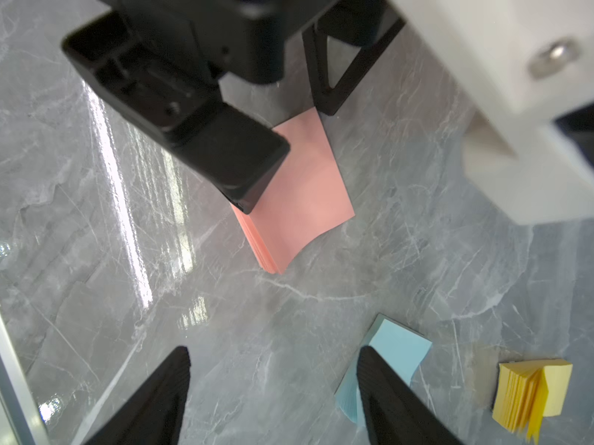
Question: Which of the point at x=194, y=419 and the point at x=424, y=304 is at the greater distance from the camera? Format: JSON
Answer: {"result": "point at x=424, y=304"}

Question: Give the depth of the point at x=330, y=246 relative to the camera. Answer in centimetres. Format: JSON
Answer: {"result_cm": 19.4}

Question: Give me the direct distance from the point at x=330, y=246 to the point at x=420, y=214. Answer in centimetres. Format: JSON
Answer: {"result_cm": 7.7}

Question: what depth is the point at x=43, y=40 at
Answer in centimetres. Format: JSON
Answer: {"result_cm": 12.8}

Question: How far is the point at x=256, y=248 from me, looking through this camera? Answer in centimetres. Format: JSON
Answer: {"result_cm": 16.6}

